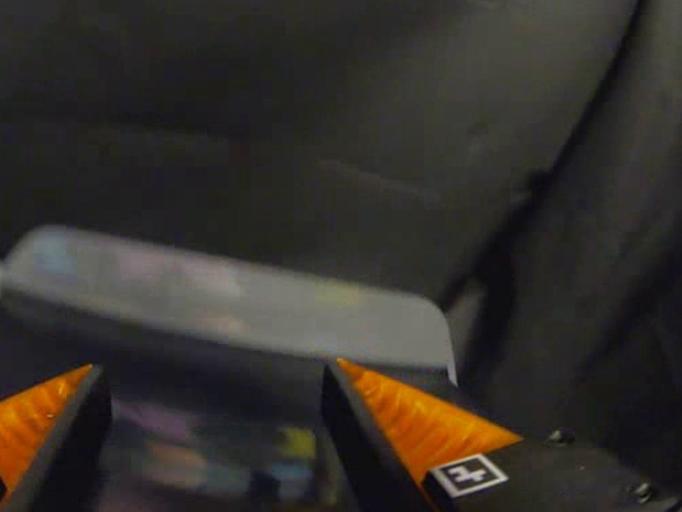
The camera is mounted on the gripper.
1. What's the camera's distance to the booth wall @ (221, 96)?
It's about 50.6 cm away.
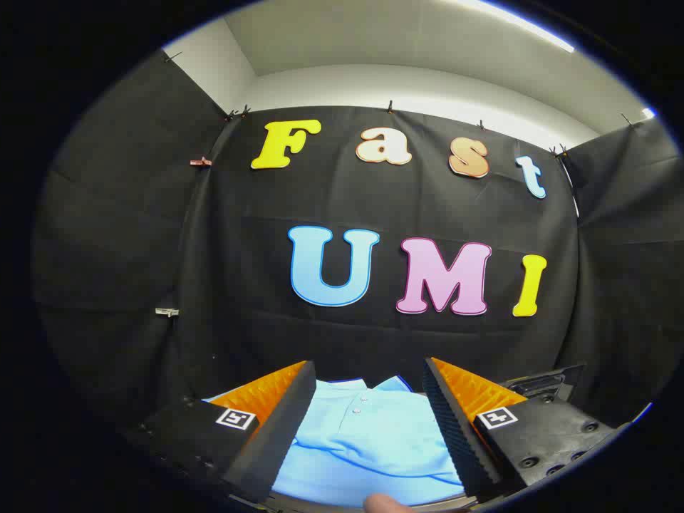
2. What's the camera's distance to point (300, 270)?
It's about 85.6 cm away.
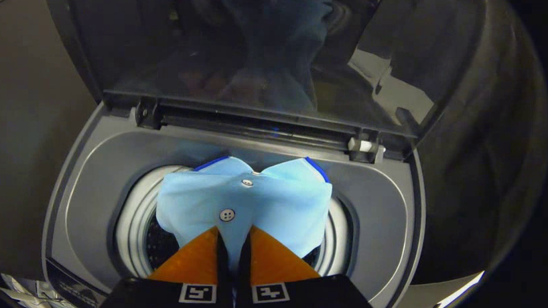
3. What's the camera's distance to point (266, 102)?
It's about 17.9 cm away.
